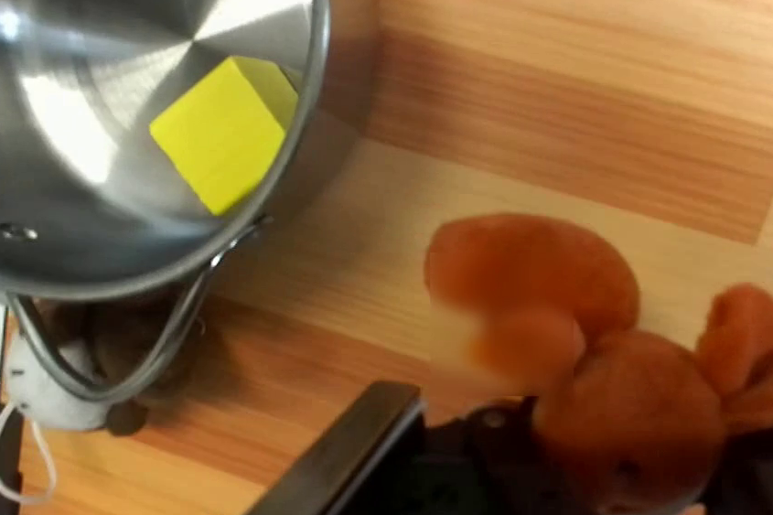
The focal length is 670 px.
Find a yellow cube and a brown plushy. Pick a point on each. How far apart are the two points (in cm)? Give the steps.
Yellow cube: pixel (222, 136), depth ≈ 18.3 cm
Brown plushy: pixel (635, 400), depth ≈ 11.9 cm
Offset across the image ≈ 11.7 cm
Depth offset = 18.3 − 11.9 = 6.4 cm
Total distance = √(offset across the image² + depth offset²) = √(11.7² + 6.4²) = 13.3 cm
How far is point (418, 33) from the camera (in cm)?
19.8
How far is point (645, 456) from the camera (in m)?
0.113
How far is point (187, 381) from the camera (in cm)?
23.9
